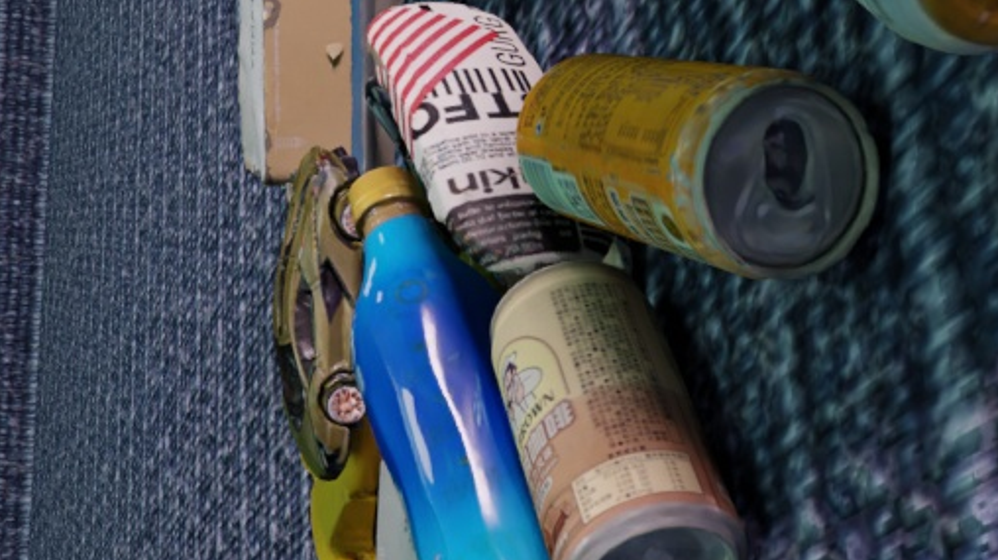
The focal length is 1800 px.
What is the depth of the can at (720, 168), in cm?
54.7
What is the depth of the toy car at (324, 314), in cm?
85.3
